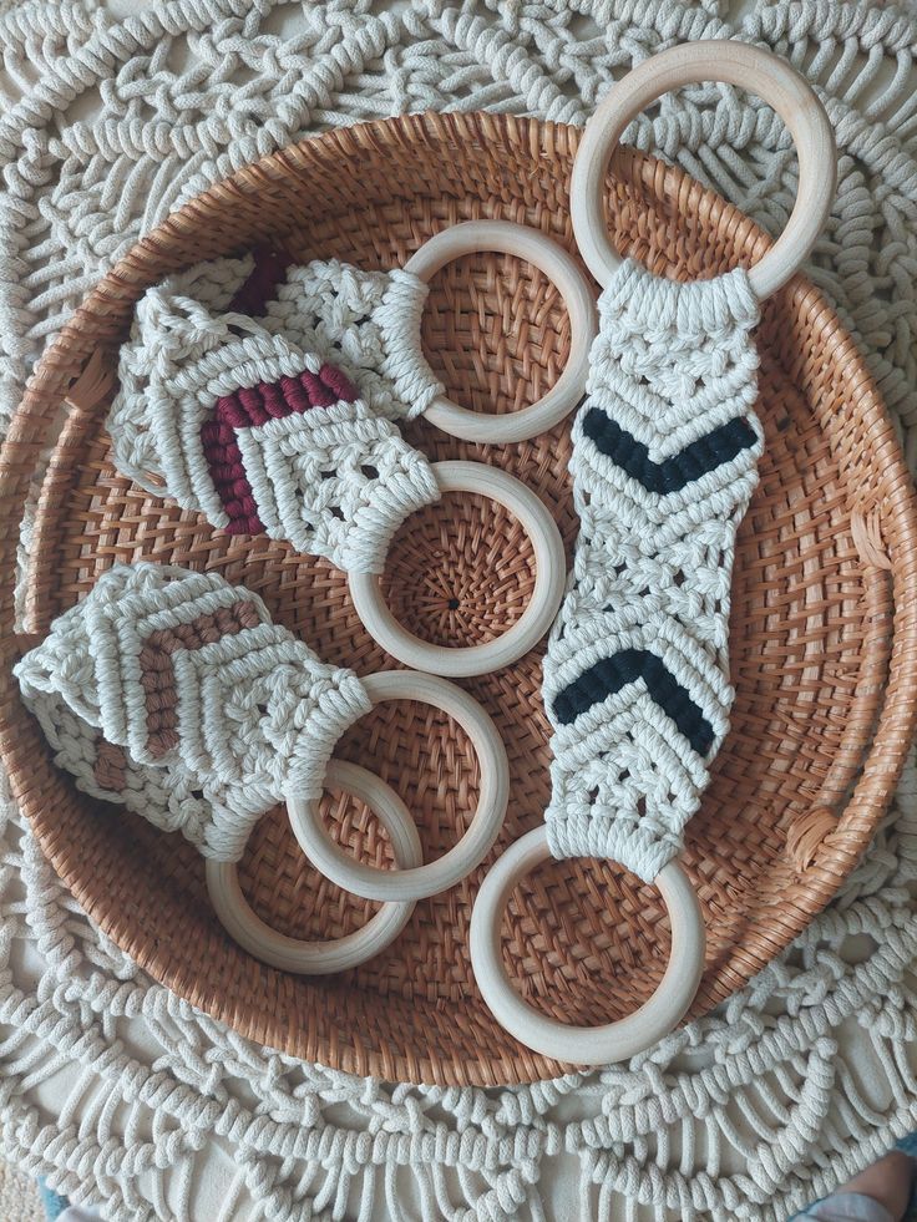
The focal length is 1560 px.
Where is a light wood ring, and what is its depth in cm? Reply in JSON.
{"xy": [740, 76], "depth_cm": 42.0}
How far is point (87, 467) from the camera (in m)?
0.495
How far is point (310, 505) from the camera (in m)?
0.479
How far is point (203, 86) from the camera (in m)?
0.501
